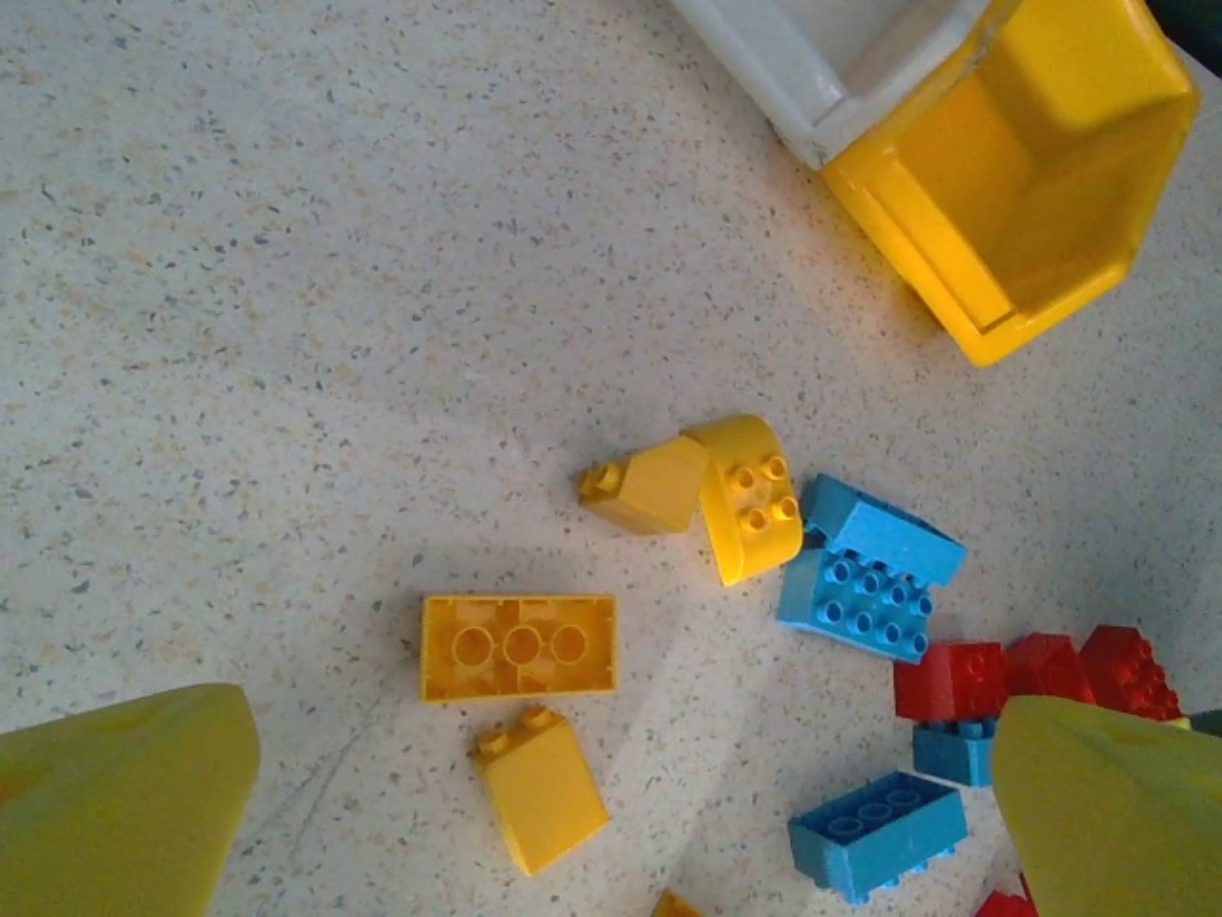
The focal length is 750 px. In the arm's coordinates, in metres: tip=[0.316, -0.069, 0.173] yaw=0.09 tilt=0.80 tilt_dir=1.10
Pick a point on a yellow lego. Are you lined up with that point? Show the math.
Yellow lego: pixel (531, 765)
Spot straight below the gripper: (378, 645)
Offset right in the image ≈ 0.046 m
Offset up in the image ≈ -0.037 m
Image right, in the arm's axes = (cos(yaw), sin(yaw)) = (cos(0.09), sin(0.09)) = (0.996, 0.090)
Image up, in the arm's axes = (-sin(yaw), cos(yaw)) = (-0.090, 0.996)
Move = offset right × image right + offset up × image up = 0.046 × (0.996, 0.090) + (-0.037) × (-0.090, 0.996) = (0.049, -0.033) m
Target = tip + move = (0.316, -0.069) + (0.049, -0.033) = (0.365, -0.102) m
Length of the move = √(0.049² + (-0.033)²) = 0.059 m
Lined up (within 0.02 m)? 0.059 ≥ 0.02, so no
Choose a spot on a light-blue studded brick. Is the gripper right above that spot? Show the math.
Light-blue studded brick: pixel (854, 520)
Spot straight below the gripper: (378, 645)
Offset right in the image ≈ 0.170 m
Offset up in the image ≈ 0.044 m
Image right, in the arm's axes = (cos(yaw), sin(yaw)) = (cos(0.09), sin(0.09)) = (0.996, 0.090)
Image up, in the arm's axes = (-sin(yaw), cos(yaw)) = (-0.090, 0.996)
Move = offset right × image right + offset up × image up = 0.170 × (0.996, 0.090) + 0.044 × (-0.090, 0.996) = (0.165, 0.059) m
Target = tip + move = (0.316, -0.069) + (0.165, 0.059) = (0.481, -0.010) m
Length of the move = √(0.165² + 0.059²) = 0.175 m
Lined up (within 0.02 m)? 0.175 ≥ 0.02, so no
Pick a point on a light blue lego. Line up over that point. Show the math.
Light blue lego: pixel (881, 831)
Spot straight below the gripper: (378, 645)
Offset right in the image ≈ 0.178 m
Offset up in the image ≈ -0.071 m
Image right, in the arm's axes = (cos(yaw), sin(yaw)) = (cos(0.09), sin(0.09)) = (0.996, 0.090)
Image up, in the arm's axes = (-sin(yaw), cos(yaw)) = (-0.090, 0.996)
Move = offset right × image right + offset up × image up = 0.178 × (0.996, 0.090) + (-0.071) × (-0.090, 0.996) = (0.184, -0.055) m
Target = tip + move = (0.316, -0.069) + (0.184, -0.055) = (0.500, -0.124) m
Length of the move = √(0.184² + (-0.055)²) = 0.192 m
Lined up already (within 0.02 m)? 0.192 ≥ 0.02, so no
